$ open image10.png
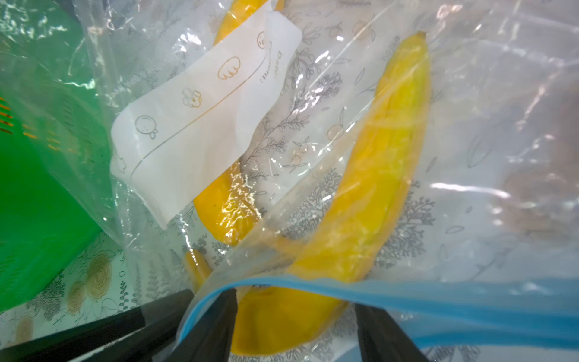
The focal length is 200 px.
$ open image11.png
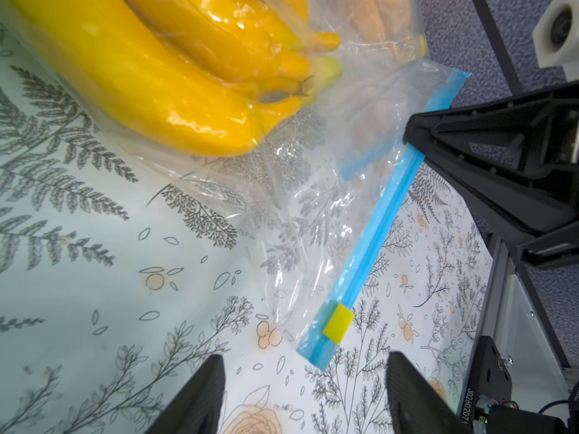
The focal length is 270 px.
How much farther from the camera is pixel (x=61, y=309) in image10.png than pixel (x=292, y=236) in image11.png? 3.4 centimeters
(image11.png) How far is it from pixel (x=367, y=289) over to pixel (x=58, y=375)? 18.4 centimeters
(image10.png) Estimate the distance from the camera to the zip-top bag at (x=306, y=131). 13.7 centimeters
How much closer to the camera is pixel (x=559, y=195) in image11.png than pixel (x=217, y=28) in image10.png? 7.1 centimeters
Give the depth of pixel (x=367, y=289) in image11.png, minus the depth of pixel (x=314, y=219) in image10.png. 8.7 centimeters
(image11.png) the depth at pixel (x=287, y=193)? 18.9 centimeters
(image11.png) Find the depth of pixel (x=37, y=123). 11.7 centimeters
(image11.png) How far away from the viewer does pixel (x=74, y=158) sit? 12.1 centimeters
